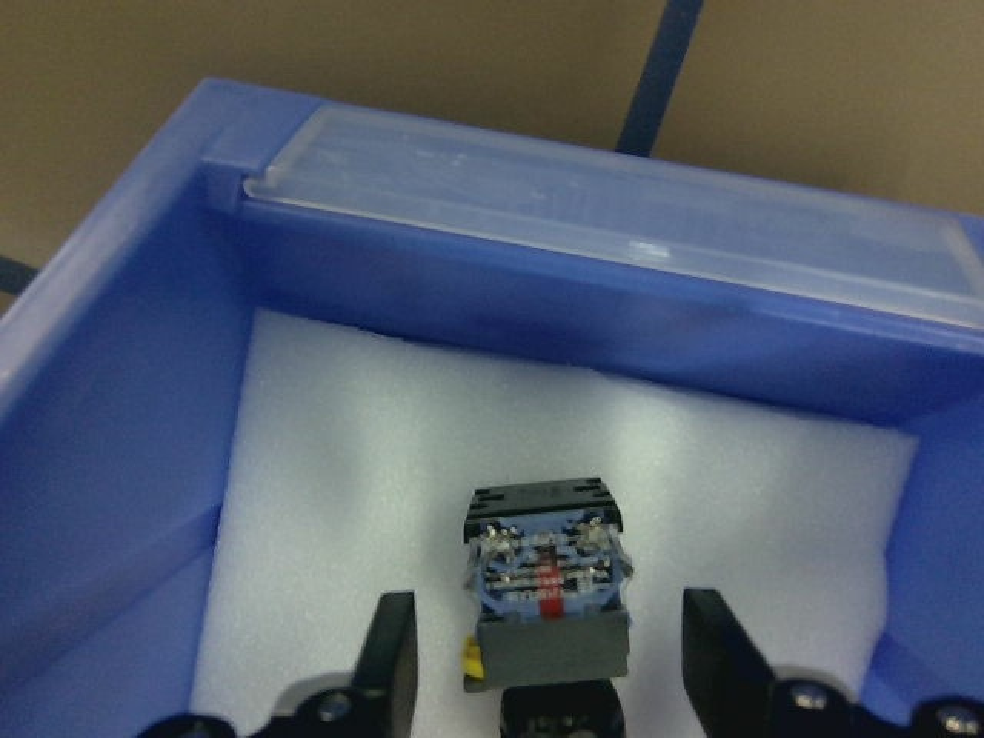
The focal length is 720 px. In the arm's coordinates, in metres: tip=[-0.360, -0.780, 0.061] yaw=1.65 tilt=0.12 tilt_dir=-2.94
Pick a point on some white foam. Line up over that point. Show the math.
White foam: pixel (371, 434)
Spot straight below the gripper: (547, 626)
Error right in the image ≈ -0.044 m
Error up in the image ≈ 0.042 m
Image right, in the arm's axes = (cos(yaw), sin(yaw)) = (cos(1.65), sin(1.65)) = (-0.079, 0.997)
Image up, in the arm's axes = (-sin(yaw), cos(yaw)) = (-0.997, -0.079)
Move = error right · image right + error up · image up = -0.044 · (-0.079, 0.997) + 0.042 · (-0.997, -0.079) = (-0.038, -0.047) m
Goal = tip + move = (-0.360, -0.780) + (-0.038, -0.047) = (-0.398, -0.827) m
Length of the move = √((-0.038)² + (-0.047)²) = 0.060 m
Lined up before the move (within 0.02 m)? 0.060 ≥ 0.02, so no
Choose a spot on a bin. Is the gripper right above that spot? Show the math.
Bin: pixel (787, 295)
Spot straight below the gripper: (547, 626)
Error right in the image ≈ 0.049 m
Error up in the image ≈ 0.071 m
Image right, in the arm's axes = (cos(yaw), sin(yaw)) = (cos(1.65), sin(1.65)) = (-0.079, 0.997)
Image up, in the arm's axes = (-sin(yaw), cos(yaw)) = (-0.997, -0.079)
Move = error right · image right + error up · image up = 0.049 · (-0.079, 0.997) + 0.071 · (-0.997, -0.079) = (-0.075, 0.043) m
Goal = tip + move = (-0.360, -0.780) + (-0.075, 0.043) = (-0.435, -0.737) m
Length of the move = √((-0.075)² + 0.043²) = 0.086 m
Lined up (within 0.02 m)? 0.086 ≥ 0.02, so no
